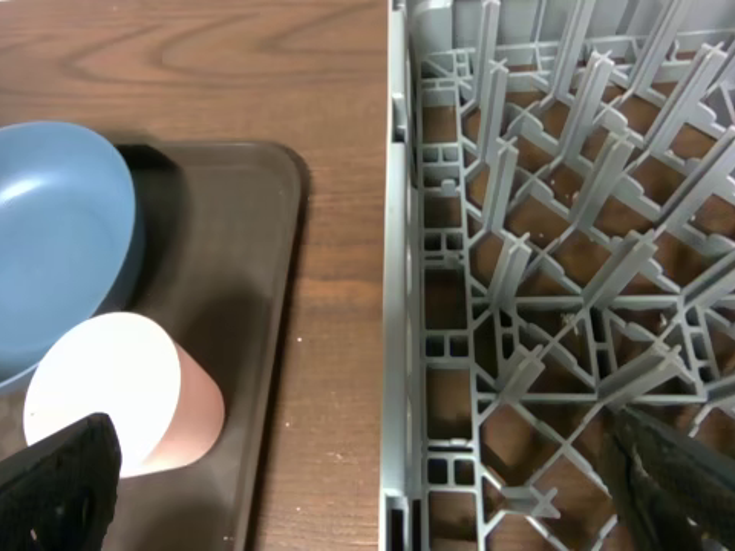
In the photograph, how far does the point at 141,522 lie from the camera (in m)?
0.28

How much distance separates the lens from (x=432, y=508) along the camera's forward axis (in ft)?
0.86

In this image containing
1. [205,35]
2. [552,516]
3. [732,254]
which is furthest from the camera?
[205,35]

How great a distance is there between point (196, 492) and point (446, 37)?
347 millimetres

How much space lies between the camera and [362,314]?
316mm

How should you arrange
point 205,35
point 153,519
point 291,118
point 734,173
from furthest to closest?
1. point 205,35
2. point 291,118
3. point 734,173
4. point 153,519

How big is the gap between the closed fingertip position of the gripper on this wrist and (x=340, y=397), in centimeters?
20.6

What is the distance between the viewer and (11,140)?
35.7cm

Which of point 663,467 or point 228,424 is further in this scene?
point 228,424

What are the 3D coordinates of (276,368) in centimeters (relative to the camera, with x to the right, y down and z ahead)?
(-5.7, 5.8, 30.9)

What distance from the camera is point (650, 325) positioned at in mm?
281

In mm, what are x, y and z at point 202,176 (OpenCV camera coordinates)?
(-126, -75, 375)

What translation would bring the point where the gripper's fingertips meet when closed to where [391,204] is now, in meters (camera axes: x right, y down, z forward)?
(0.013, -0.067, 0.131)

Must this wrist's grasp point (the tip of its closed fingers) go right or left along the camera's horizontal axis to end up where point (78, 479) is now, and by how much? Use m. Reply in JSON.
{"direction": "left", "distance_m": 0.045}

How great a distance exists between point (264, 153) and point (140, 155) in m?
0.10

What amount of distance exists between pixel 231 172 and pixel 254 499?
0.23 meters

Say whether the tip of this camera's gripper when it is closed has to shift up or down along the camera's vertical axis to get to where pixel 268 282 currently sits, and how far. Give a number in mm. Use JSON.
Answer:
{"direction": "up", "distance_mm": 30}

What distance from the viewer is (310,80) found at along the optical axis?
406 millimetres

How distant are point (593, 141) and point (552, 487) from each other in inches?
8.77

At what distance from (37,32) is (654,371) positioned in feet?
1.94

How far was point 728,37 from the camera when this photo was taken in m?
0.35

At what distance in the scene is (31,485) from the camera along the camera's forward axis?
70 millimetres

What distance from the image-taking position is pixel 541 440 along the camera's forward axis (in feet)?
0.89

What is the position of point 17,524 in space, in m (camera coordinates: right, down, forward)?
(-0.049, 0.035, 0.068)

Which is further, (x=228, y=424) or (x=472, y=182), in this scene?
(x=472, y=182)

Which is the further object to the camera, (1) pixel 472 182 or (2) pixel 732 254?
(1) pixel 472 182

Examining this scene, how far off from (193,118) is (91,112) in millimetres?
100
